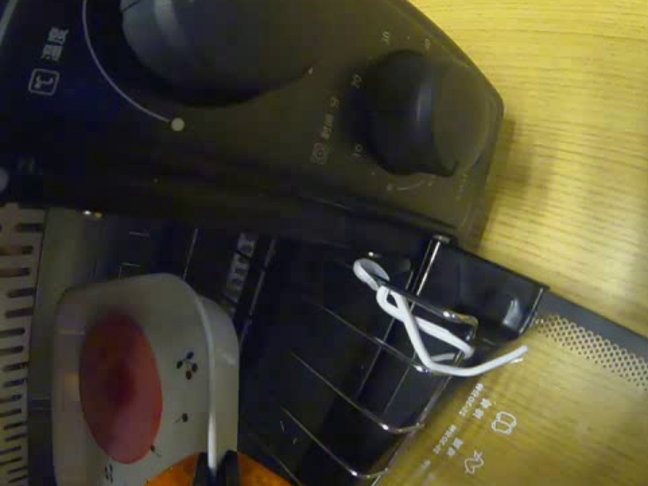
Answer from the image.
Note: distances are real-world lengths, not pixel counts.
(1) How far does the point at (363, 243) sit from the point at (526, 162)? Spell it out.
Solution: eight centimetres
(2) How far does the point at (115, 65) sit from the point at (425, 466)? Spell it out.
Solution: eighteen centimetres
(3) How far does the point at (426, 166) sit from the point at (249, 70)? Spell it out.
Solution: six centimetres
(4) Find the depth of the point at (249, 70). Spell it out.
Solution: seven centimetres
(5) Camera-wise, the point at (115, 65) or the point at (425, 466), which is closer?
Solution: the point at (115, 65)
